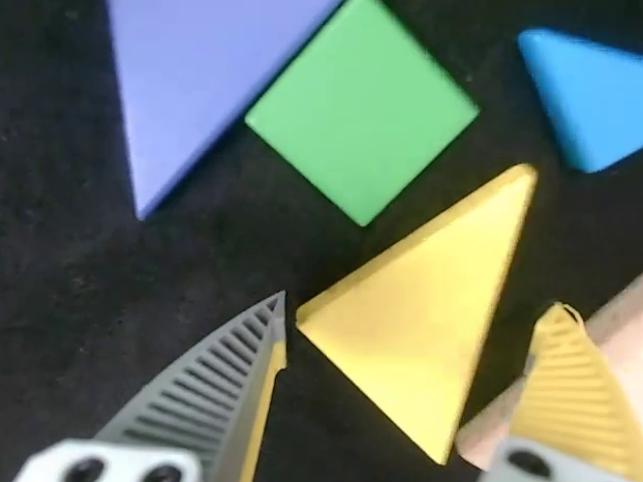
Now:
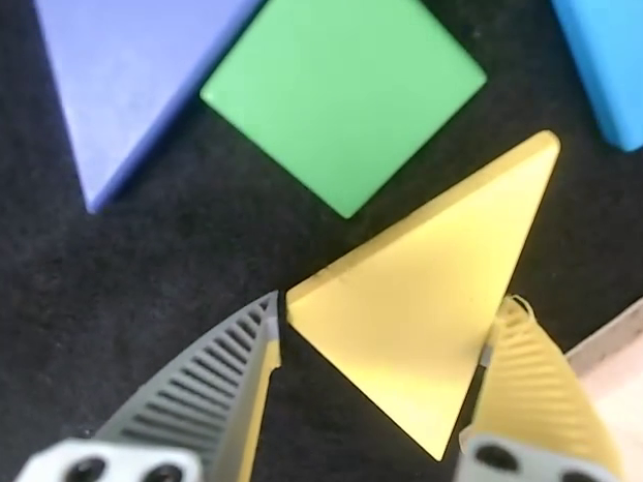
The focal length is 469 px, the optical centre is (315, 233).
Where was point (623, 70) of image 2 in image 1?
[583, 109]
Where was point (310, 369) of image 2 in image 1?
[318, 371]
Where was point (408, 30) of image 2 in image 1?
[416, 73]
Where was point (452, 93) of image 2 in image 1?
[449, 123]
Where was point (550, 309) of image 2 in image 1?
[529, 313]
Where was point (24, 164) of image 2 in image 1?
[79, 176]
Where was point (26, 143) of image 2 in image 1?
[84, 157]
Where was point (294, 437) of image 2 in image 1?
[298, 440]
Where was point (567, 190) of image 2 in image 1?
[540, 207]
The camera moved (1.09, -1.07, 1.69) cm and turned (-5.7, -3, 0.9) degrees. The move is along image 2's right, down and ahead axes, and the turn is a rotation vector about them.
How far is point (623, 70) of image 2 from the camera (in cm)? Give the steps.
Same point in image 1: (583, 109)
Lens distortion: small
With the camera's turn undone = (583, 109) rotated by (5.7, 3, -0.9) degrees = (624, 48)
Disparity in y = 48 - 70 = -22 px
Pixels from centre = 48 - 233 = -185 px
Depth = (focal length · move down - pixels from centre · move ahead) / disparity = (469 · (-1.07) - (-185) · 1.69) / (-22) = (-501.83 - (-312.65)) / (-22) = -189.18 / (-22) = 8.6 cm
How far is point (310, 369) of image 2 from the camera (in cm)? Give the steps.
Same point in image 1: (318, 371)
Lens distortion: small
With the camera's turn undone = (318, 371) rotated by (5.7, 3, -0.9) degrees = (344, 322)
Disparity in y = 322 - 369 = -47 px
Pixels from centre = 322 - 233 = 89 px
Depth = (focal length · move down - pixels from centre · move ahead) / disparity = (469 · (-1.07) - 89 · 1.69) / (-47) = (-501.83 - 150.41) / (-47) = -652.24 / (-47) = 13.9 cm
